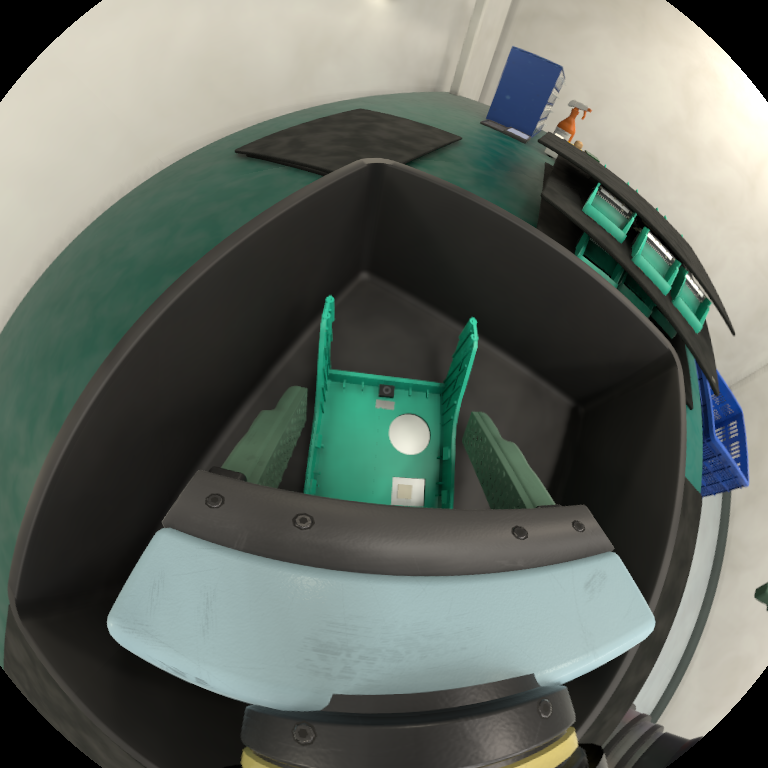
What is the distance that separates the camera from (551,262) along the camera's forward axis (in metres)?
0.126

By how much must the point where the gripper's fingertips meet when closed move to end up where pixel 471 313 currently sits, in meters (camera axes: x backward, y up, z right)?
(-0.039, 0.067, 0.059)

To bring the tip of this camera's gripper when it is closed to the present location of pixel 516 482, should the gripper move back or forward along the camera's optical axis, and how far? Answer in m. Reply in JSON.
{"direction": "back", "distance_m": 0.055}

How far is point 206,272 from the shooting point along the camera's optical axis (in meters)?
0.084

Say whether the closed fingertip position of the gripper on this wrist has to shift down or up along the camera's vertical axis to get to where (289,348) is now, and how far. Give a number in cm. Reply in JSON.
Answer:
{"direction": "up", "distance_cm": 4.0}

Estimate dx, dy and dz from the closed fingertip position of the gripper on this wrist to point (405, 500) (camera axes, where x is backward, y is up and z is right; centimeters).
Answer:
(0.0, -4.8, 0.9)

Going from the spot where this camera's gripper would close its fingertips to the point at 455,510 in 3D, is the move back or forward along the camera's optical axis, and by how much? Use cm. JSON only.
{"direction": "back", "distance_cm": 8.8}

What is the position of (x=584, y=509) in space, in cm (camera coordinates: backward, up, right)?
(-6.6, -3.8, 6.0)

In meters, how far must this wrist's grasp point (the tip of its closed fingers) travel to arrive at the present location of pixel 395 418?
0.019

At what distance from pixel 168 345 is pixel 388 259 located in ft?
0.507

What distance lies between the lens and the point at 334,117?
0.387 m

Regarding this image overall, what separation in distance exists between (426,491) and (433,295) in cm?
13.2

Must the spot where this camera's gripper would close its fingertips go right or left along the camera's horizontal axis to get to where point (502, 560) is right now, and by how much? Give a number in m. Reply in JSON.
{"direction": "right", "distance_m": 0.023}

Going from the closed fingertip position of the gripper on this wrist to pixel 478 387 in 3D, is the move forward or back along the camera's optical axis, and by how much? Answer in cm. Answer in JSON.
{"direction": "forward", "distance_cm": 3.7}

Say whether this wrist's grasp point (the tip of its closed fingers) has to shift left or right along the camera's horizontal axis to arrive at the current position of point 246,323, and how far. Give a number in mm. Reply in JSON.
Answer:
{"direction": "left", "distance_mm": 68}

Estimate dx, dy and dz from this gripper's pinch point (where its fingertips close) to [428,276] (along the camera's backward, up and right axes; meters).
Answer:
(-0.034, 0.091, 0.028)

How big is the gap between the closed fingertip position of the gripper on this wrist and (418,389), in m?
0.033

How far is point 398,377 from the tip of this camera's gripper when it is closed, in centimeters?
3.9

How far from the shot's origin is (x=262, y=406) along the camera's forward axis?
0.537 ft

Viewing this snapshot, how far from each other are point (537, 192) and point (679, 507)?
1.669 ft
